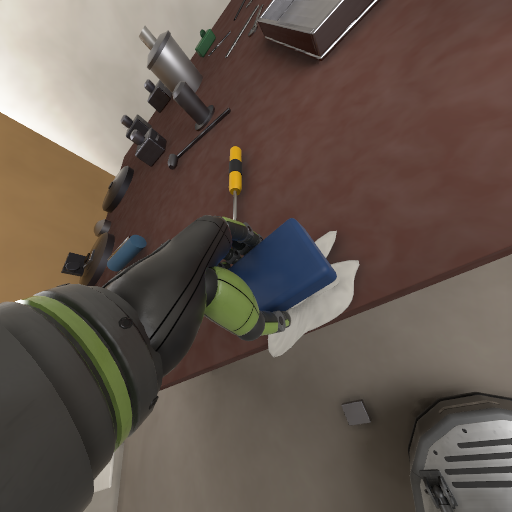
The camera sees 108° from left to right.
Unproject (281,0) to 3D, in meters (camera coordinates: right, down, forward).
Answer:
(0.081, -0.815, 0.586)

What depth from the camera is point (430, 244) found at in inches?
7.77

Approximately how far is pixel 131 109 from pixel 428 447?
2766 mm

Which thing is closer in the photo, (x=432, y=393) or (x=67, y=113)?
(x=432, y=393)

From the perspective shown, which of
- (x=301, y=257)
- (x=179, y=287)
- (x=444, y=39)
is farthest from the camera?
(x=444, y=39)

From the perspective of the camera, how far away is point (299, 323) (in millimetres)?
243

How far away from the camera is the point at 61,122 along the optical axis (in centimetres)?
166.6

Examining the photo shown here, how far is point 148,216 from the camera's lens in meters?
0.778

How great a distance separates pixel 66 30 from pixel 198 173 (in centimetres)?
187.4

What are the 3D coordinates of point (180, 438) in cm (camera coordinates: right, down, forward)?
(-52.6, 127.3, 128.1)

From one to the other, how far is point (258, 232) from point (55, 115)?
2.484m

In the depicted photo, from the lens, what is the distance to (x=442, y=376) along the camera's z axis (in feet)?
2.225

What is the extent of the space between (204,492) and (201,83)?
89.85 inches

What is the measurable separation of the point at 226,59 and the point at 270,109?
672 mm

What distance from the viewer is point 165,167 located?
865 mm

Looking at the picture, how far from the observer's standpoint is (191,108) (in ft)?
2.264

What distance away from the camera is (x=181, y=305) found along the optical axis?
7.6cm

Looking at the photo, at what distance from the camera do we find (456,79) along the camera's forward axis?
236mm

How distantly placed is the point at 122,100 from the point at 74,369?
7.994 ft

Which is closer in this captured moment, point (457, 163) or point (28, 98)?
point (457, 163)

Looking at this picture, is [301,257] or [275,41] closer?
[301,257]

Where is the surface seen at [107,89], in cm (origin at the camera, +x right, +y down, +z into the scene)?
(-127.2, -142.6, 157.4)

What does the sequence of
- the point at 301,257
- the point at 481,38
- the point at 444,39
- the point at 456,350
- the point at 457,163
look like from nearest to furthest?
the point at 301,257, the point at 457,163, the point at 481,38, the point at 444,39, the point at 456,350
